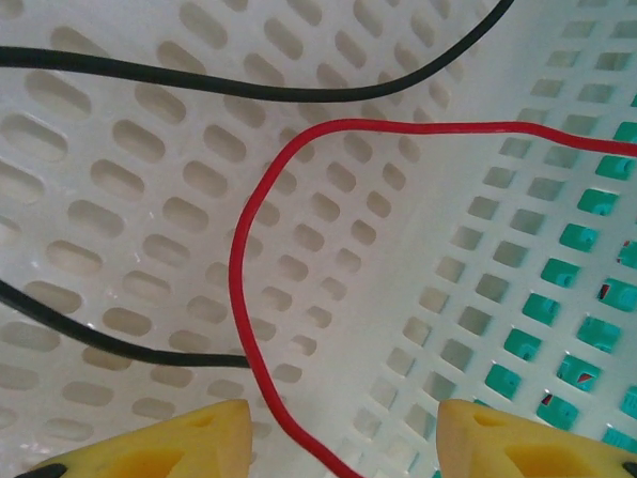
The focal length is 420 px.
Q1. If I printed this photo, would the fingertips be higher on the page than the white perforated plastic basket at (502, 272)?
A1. No

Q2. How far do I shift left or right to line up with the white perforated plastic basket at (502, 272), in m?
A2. Right 0.043 meters

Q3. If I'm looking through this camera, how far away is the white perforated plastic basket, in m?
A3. 0.115 meters

